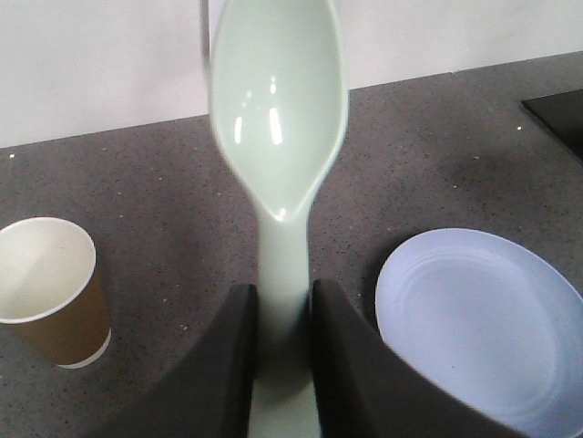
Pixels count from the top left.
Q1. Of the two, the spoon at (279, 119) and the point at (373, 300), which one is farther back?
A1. point at (373, 300)

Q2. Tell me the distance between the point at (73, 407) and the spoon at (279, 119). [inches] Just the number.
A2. 15.2

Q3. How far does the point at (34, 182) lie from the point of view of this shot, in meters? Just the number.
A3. 0.556

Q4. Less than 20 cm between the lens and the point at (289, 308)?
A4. yes

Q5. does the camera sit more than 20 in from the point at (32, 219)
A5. no

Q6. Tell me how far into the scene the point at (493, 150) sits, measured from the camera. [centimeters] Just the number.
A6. 65.7

